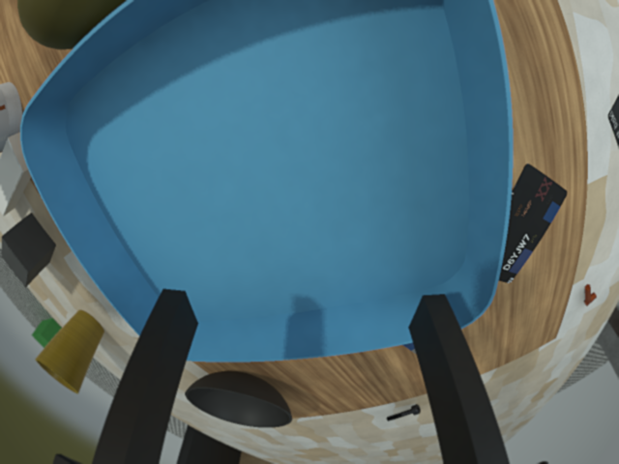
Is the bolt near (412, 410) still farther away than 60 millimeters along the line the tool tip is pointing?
No
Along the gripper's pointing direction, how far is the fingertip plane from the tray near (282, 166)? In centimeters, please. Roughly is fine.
6 centimeters
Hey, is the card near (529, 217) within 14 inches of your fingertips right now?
Yes
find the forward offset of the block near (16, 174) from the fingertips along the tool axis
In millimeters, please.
57 millimeters
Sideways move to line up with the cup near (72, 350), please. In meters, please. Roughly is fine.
Left: 0.26 meters
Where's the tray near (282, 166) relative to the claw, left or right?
Left
